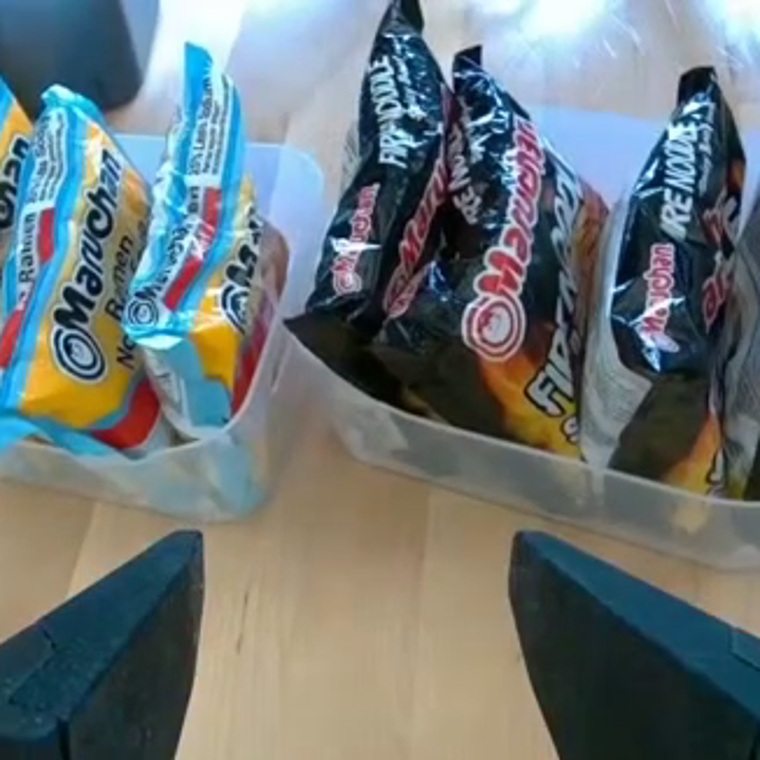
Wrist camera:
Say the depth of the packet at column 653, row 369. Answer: Estimated at 19.6 centimetres.
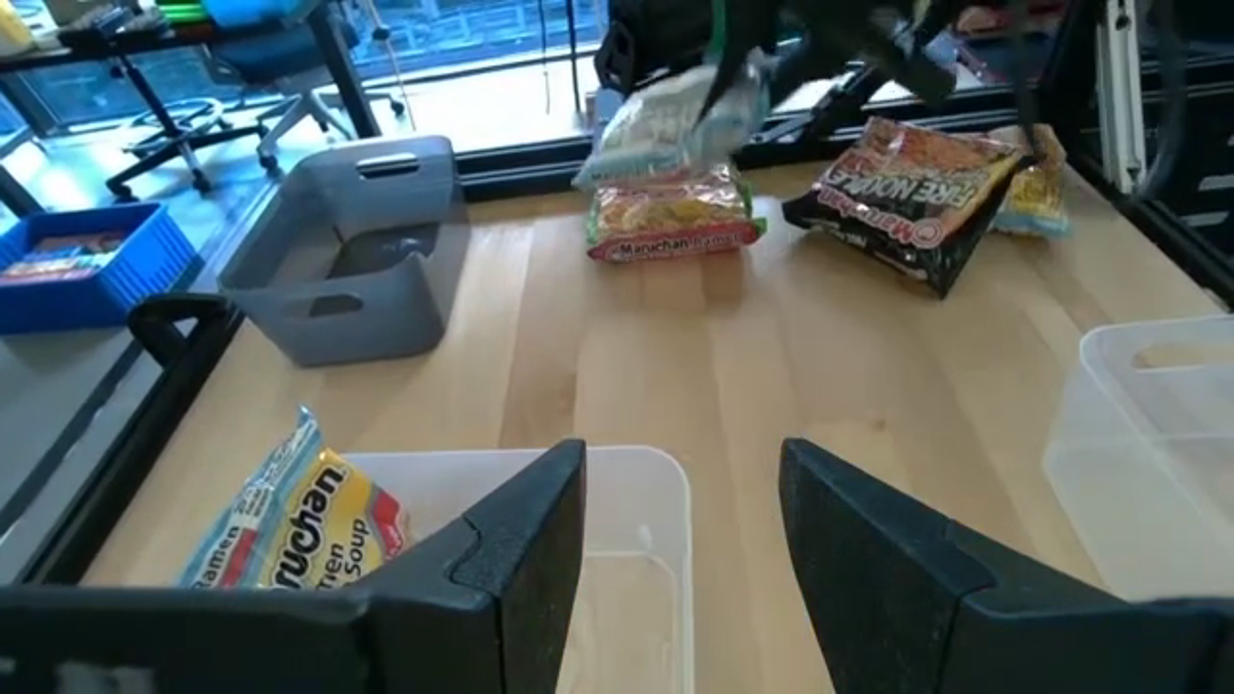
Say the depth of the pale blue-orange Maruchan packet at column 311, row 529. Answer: Estimated at 25.8 centimetres.
